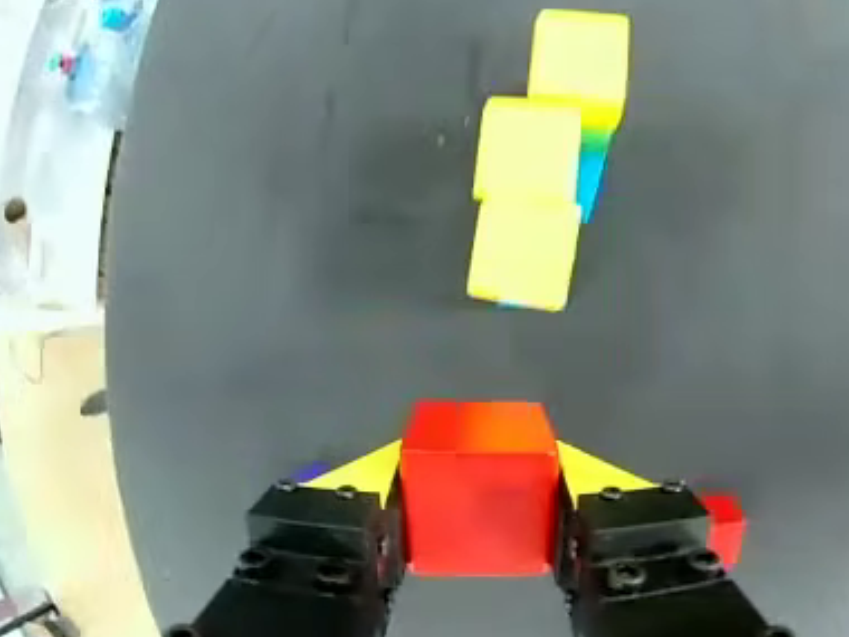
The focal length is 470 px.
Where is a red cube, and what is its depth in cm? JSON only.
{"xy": [479, 459], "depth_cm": 8.7}
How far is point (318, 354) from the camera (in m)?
0.259
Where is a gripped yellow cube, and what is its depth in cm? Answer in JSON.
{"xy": [528, 148], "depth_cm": 14.2}
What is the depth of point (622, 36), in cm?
13.5
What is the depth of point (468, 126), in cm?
23.7
